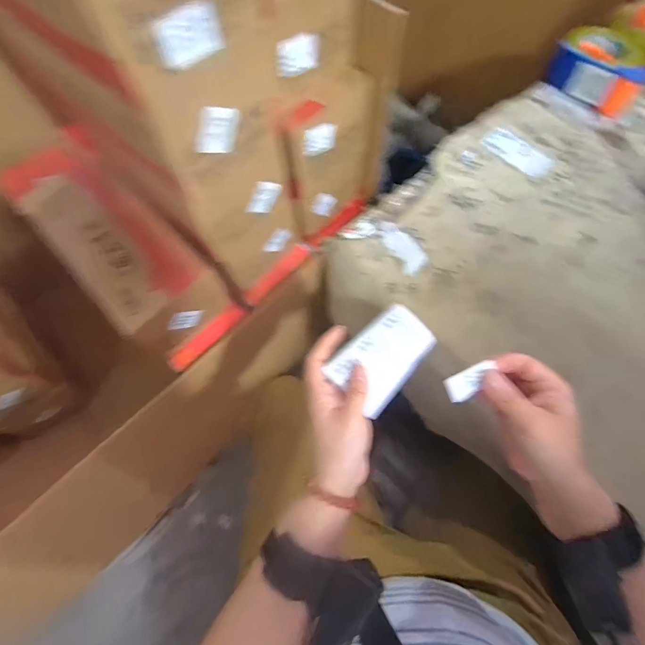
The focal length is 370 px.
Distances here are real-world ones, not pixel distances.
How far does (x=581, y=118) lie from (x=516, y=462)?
664 millimetres

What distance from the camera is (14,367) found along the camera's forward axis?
2.148ft

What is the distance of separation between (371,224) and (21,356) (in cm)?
67.9

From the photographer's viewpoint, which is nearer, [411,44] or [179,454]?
[179,454]

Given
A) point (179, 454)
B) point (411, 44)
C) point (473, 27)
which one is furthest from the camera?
point (411, 44)

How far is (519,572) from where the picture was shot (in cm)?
50.5

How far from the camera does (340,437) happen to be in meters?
0.309

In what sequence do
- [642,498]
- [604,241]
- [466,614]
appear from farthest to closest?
[604,241]
[642,498]
[466,614]

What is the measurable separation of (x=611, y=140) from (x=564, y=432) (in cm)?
61.7

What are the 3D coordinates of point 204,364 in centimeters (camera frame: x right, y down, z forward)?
(-17.5, 6.2, 54.5)

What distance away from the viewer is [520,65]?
39.73 inches

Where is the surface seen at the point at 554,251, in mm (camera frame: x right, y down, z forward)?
(344, -105, 546)

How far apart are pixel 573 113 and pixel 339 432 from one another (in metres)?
0.738

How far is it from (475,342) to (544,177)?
30.8cm

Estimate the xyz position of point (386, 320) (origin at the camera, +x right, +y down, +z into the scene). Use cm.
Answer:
(6.1, -0.2, 34.9)

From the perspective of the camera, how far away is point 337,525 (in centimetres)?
30.3

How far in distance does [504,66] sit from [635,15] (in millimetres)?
346

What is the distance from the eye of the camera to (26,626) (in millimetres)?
985

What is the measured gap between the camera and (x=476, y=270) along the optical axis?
0.531 m

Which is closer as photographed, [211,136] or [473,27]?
[211,136]

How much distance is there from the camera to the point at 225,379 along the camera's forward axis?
2.031 ft

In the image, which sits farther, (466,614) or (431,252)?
(431,252)

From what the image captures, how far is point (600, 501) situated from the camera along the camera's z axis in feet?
0.976
